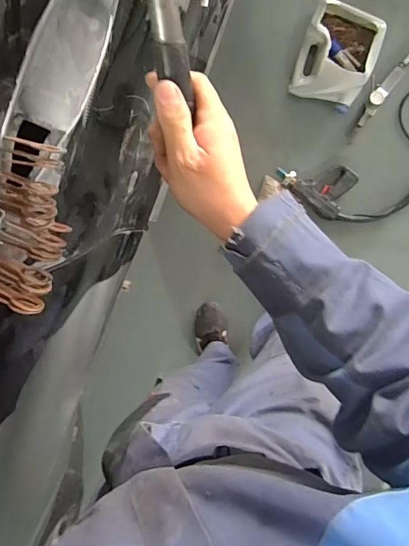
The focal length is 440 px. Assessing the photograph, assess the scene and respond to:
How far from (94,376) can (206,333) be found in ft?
1.241

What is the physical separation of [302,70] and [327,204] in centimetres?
46.3

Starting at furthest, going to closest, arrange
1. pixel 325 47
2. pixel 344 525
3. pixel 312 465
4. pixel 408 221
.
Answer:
pixel 408 221
pixel 325 47
pixel 312 465
pixel 344 525

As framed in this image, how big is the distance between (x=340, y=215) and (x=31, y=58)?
4.204ft

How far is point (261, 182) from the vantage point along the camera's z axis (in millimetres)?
1476

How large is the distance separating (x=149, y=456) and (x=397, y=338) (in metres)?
0.363

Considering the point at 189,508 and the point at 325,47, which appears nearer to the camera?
the point at 189,508

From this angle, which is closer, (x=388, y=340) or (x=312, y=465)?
(x=388, y=340)

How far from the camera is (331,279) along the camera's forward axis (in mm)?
366

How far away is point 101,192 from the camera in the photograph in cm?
56.0

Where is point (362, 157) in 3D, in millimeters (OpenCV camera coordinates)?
(550, -408, 1405)

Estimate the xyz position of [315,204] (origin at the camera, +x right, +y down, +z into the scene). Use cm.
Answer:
(39.1, -24.8, 144.9)

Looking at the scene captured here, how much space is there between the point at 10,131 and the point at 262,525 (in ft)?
1.158

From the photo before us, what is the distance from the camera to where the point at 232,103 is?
4.774 ft

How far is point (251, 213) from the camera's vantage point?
0.361 metres

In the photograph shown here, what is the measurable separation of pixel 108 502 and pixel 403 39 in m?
1.595

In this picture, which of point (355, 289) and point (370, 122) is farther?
point (370, 122)

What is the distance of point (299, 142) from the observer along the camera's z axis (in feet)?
4.652

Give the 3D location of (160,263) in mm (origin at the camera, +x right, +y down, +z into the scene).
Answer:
(-133, -53, 1497)

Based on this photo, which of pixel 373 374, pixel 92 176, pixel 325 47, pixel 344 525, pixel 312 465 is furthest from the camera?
pixel 325 47

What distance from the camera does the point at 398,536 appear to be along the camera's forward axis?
10.38 inches

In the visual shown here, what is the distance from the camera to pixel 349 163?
55.62 inches

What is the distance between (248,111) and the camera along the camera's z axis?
1458 millimetres
